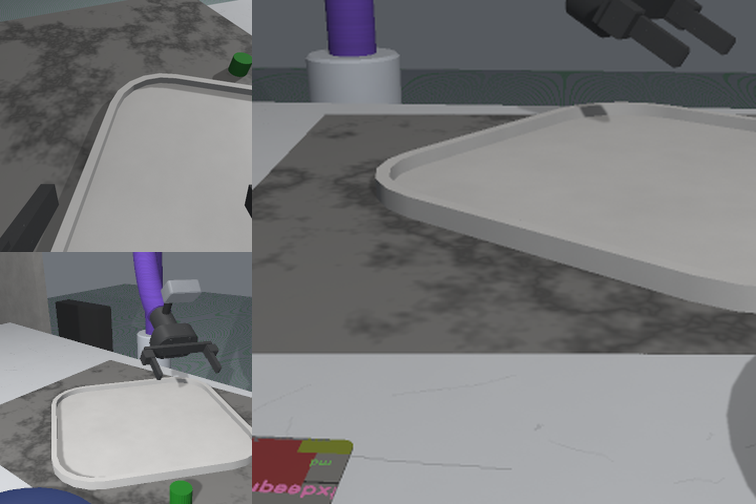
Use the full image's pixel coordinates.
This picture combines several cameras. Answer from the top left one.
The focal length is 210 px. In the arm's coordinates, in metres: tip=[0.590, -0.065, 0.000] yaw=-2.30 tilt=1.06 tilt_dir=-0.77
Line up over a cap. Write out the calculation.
Cap: at (240, 64)
Spot straight below the gripper: (146, 221)
Offset right in the picture ≈ 0.110 m
Offset up in the picture ≈ 0.177 m
Picture right, in the arm's axes = (cos(yaw), sin(yaw)) = (cos(-2.30), sin(-2.30)) = (-0.666, -0.746)
Picture up, in the arm's axes = (-sin(yaw), cos(yaw)) = (0.746, -0.666)
Move = offset right * picture right + offset up * picture up = 0.110 * (-0.666, -0.746) + 0.177 * (0.746, -0.666) = (0.059, -0.200) m
New position = tip + move = (0.590, -0.065) + (0.059, -0.200) = (0.649, -0.265) m
Length of the move = sqrt(0.059^2 + (-0.200)^2) = 0.209 m
Lined up before moving (within 0.02 m)? 0.209 >= 0.02, so no
